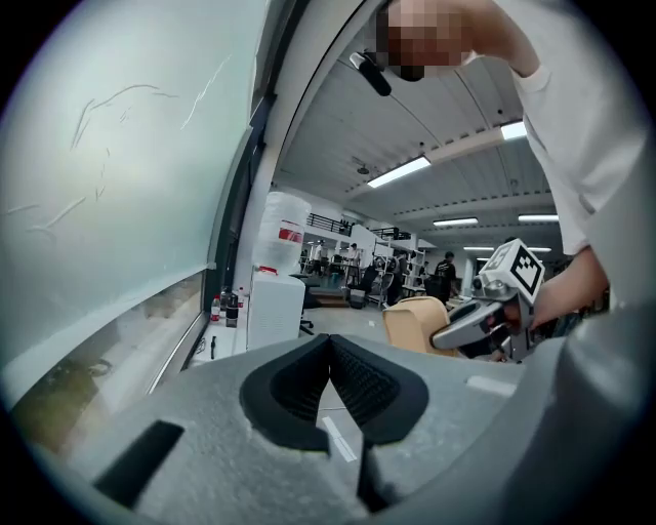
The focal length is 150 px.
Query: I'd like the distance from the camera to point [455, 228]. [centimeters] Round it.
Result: 430
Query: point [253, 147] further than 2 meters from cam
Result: No
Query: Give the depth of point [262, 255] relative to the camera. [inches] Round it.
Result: 32
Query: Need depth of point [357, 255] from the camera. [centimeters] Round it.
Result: 474
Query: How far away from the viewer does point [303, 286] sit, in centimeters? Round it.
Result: 86
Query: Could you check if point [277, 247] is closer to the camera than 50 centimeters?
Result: No
